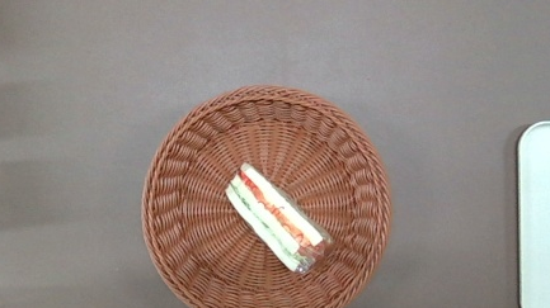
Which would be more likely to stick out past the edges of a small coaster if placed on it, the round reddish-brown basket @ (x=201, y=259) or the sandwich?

the round reddish-brown basket

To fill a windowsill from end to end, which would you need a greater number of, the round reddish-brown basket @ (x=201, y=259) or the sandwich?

the sandwich

